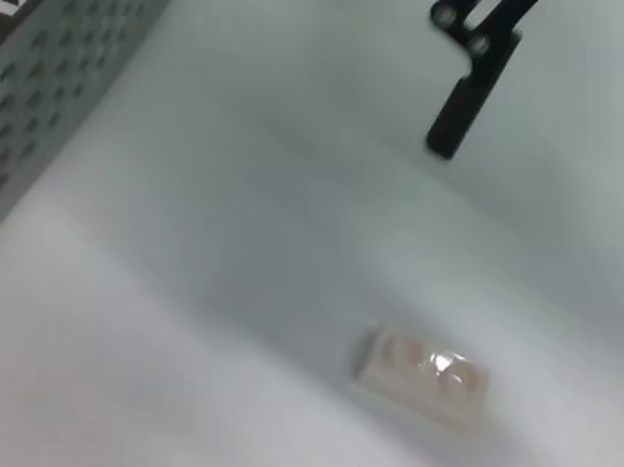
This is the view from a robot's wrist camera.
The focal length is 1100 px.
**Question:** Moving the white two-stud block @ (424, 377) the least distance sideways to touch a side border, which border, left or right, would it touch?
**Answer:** right

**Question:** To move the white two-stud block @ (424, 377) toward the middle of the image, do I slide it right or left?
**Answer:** left

